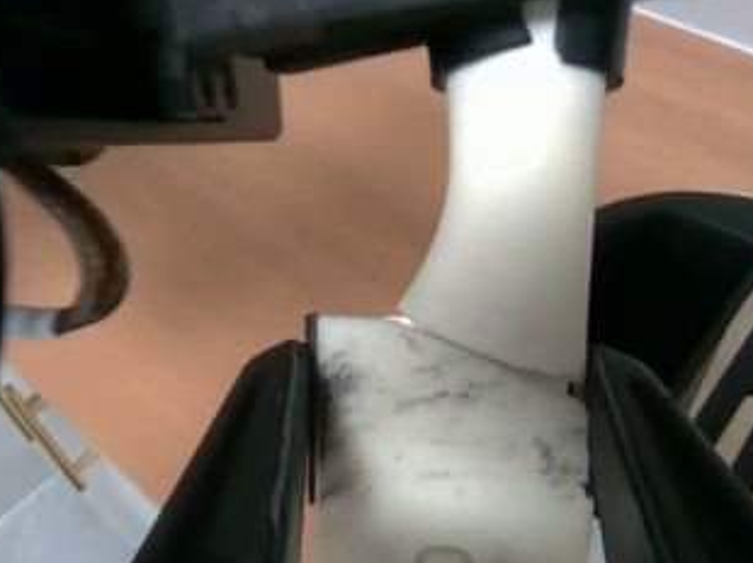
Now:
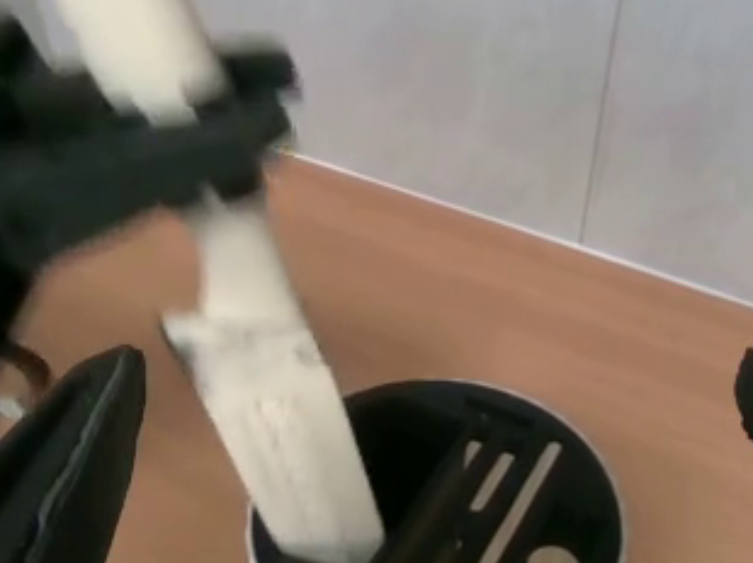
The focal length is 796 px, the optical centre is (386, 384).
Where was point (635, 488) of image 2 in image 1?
out of view
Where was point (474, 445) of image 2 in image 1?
out of view
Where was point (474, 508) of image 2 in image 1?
out of view
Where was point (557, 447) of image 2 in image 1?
out of view
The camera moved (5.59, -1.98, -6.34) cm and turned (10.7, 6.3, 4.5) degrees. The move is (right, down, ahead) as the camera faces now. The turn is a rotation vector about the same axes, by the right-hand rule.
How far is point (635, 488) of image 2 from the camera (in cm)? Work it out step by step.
In image 1: out of view, so can't triangulate
Estimated depth: about 54.9 cm
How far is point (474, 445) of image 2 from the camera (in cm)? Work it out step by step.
In image 1: out of view, so can't triangulate
Estimated depth: about 33.0 cm
